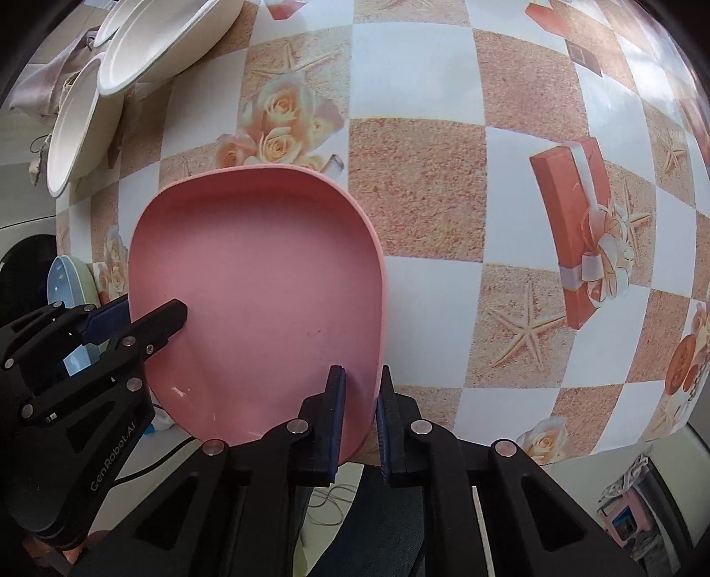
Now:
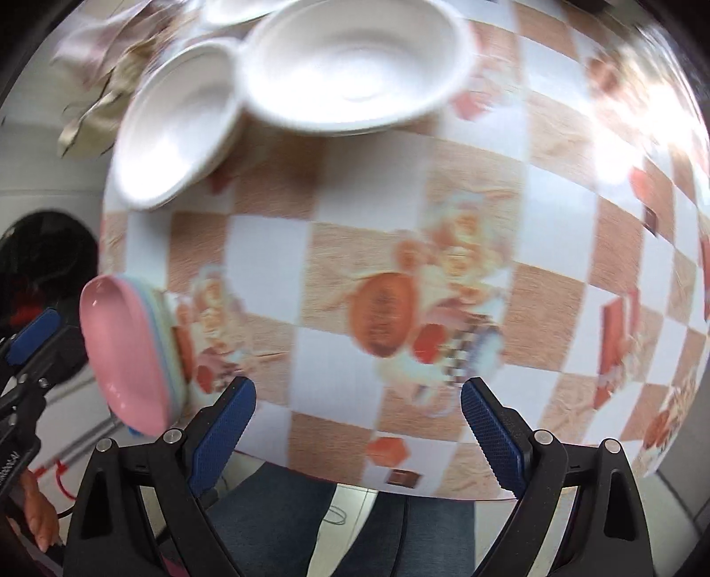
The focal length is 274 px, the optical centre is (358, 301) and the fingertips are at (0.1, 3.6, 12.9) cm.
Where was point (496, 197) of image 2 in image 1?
[315, 66]
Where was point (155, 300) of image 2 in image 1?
[85, 272]
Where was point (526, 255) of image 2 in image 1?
[365, 107]
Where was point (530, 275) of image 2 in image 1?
[379, 129]
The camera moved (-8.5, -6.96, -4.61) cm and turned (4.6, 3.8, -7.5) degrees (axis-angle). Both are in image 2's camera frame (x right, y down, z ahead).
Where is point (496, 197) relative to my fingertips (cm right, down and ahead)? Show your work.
Same point in image 1: (315, 66)
Lens distortion: too large to triangulate
Estimated depth: about 17.6 cm
Right of the camera: about 10.4 cm
Down from the camera: about -7.9 cm
From the fingertips = (right, down, depth) - fingertips = (10.4, -7.9, 17.6) - (0.1, 3.6, 12.9) = (10.3, -11.5, 4.7) cm
Between the fingers? no
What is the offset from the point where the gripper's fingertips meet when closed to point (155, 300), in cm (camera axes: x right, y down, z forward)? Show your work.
Same point in image 1: (85, 272)
Lens distortion: too large to triangulate
Estimated depth: about 22.0 cm
Right of the camera: about -20.3 cm
Down from the camera: about -0.1 cm
From the fingertips = (right, down, depth) - fingertips = (-20.3, -0.1, 22.0) - (0.1, 3.6, 12.9) = (-20.4, -3.7, 9.1) cm
Between the fingers? no
